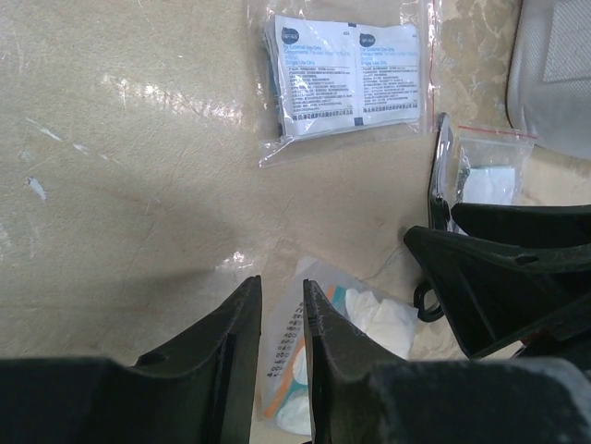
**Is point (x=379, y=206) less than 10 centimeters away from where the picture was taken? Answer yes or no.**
No.

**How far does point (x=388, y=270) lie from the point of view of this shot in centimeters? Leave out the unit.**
23.5

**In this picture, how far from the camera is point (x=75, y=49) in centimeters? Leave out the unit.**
12.4

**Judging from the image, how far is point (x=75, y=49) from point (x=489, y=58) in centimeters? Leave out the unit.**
25.8

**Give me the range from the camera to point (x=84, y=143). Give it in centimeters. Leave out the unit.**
13.0

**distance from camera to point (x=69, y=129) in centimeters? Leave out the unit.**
12.7

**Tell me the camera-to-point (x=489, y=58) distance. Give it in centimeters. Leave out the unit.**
25.6

